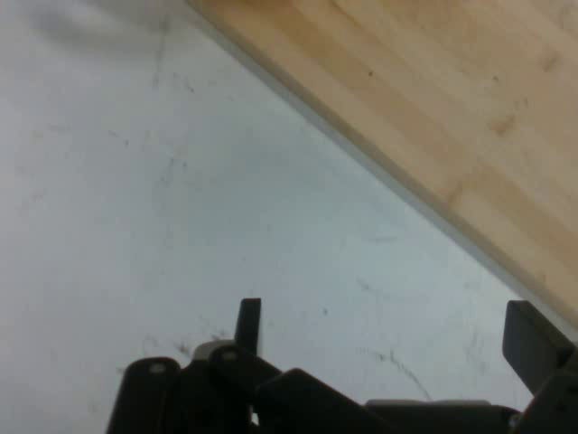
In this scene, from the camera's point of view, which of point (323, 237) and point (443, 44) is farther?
point (443, 44)

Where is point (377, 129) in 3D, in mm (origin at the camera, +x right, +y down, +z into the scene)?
(65, -63, 399)

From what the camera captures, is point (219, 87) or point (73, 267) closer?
point (73, 267)

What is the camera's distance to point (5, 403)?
0.324 m

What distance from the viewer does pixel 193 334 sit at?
347mm

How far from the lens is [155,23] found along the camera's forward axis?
0.403 meters

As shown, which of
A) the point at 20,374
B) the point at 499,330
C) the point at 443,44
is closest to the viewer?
the point at 20,374

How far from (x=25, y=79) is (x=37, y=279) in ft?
0.463

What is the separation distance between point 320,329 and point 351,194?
9.6 centimetres

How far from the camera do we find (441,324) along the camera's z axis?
14.47 inches

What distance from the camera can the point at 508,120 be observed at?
1.357ft

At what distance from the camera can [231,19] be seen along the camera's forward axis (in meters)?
0.410

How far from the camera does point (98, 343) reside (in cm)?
33.9

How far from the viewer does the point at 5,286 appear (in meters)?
0.342

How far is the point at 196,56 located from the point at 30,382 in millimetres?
243

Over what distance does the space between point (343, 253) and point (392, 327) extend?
58 mm

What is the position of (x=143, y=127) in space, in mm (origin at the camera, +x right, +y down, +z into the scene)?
(-101, -61, 380)

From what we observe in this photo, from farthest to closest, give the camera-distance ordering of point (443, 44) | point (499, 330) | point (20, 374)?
point (443, 44) > point (499, 330) > point (20, 374)

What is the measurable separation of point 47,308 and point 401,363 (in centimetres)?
22.6

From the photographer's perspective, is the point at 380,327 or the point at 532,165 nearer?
the point at 380,327

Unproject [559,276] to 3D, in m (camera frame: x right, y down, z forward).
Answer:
(0.189, 0.042, 0.385)

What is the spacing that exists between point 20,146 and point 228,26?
0.169 meters

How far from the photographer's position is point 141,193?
0.367 metres
